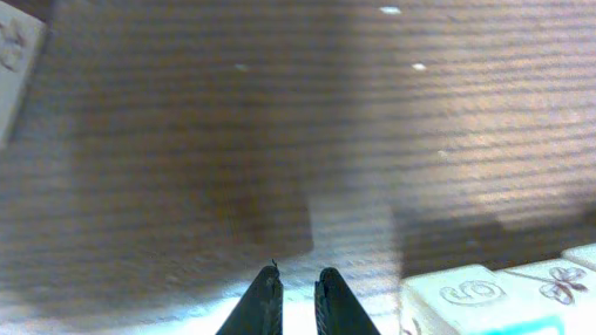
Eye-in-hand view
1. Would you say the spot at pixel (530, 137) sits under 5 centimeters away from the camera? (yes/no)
no
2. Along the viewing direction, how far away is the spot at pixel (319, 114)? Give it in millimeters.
103
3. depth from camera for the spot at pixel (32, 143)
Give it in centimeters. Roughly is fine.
9
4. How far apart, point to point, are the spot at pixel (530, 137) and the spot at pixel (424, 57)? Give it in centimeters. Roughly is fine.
5
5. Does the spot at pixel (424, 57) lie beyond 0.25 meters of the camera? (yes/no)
no
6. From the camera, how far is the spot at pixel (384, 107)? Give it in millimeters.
107
